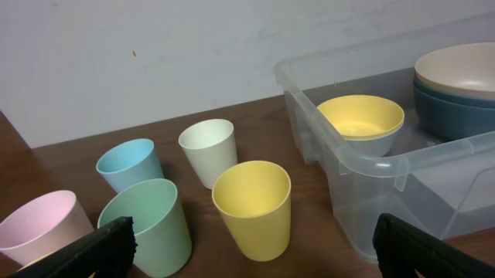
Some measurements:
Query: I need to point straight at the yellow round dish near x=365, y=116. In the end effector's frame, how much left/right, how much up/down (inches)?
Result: It's 7.0 in to the right and 2.5 in down.
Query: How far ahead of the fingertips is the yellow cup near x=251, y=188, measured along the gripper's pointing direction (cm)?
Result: Around 15.8 cm forward.
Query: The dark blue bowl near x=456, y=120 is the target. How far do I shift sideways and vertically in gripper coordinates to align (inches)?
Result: To line the gripper up with the dark blue bowl near x=456, y=120 in its own frame, it should move 10.1 in to the right and 1.7 in down.
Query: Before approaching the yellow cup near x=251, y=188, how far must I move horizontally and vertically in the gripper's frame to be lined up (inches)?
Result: The sideways and vertical offset from the gripper's axis to the yellow cup near x=251, y=188 is 0.1 in to the right and 4.0 in down.
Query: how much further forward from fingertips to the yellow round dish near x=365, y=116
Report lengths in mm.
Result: Looks like 287 mm.
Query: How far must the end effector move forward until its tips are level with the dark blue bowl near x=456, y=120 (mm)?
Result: Around 216 mm forward.
